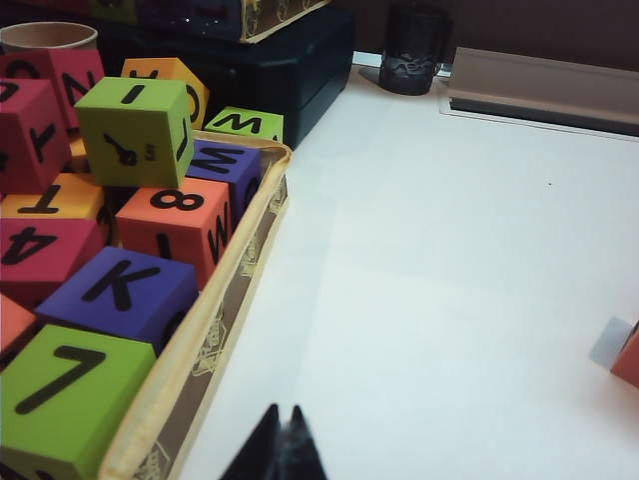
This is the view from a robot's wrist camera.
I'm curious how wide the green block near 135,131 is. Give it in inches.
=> A gripper closing on the green block near 135,131 needs an opening of about 3 in.
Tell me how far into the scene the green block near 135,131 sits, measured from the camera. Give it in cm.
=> Relative to the camera, the green block near 135,131 sits at a depth of 26 cm.
